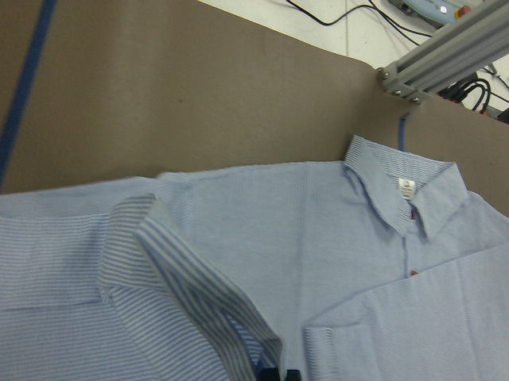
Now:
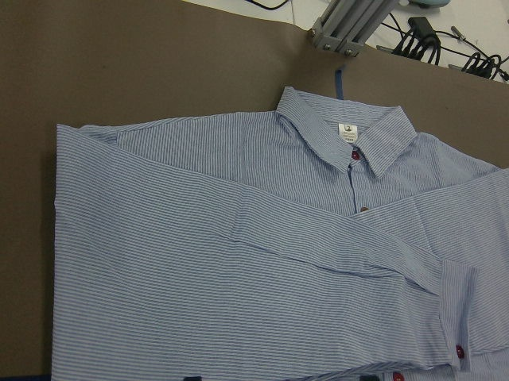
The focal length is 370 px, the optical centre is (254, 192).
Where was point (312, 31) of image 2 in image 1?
[384, 73]
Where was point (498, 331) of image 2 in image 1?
out of view
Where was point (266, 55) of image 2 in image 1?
[337, 96]
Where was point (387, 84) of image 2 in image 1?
[444, 135]
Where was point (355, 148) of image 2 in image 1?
[411, 207]
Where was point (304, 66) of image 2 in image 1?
[371, 110]
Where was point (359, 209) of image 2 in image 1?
[409, 273]
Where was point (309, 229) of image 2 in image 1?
[365, 294]
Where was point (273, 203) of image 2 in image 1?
[335, 265]
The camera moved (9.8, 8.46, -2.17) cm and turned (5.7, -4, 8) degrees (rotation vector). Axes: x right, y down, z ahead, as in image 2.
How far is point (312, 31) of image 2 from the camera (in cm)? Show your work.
In image 1: (384, 73)
Lens distortion: small
Without the rotation = (384, 73) rotated by (-5.7, 4, -8) degrees = (394, 91)
Shift in x = 394 − 312 = 82 px
Pixels from centre = 394 − 254 = 140 px
Depth = (focal length × move right − pixels from centre × move ahead) ÷ shift = (370 × 9.8 − 140 × (-2.17)) ÷ 82 = (3626 − (-303.8)) ÷ 82 = 3929.8 ÷ 82 = 47.9 cm
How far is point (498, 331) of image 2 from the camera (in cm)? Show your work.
In image 1: out of view, so can't triangulate
Depth by eye ≈ 41.2 cm
